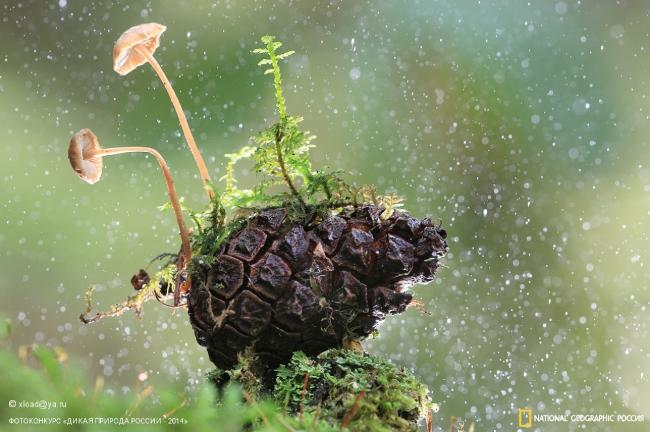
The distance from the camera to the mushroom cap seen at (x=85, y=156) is 120 mm.
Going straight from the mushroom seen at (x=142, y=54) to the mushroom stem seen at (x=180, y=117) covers 14 mm.
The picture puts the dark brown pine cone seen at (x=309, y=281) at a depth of 108 mm.
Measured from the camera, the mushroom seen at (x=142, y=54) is 130 mm away.
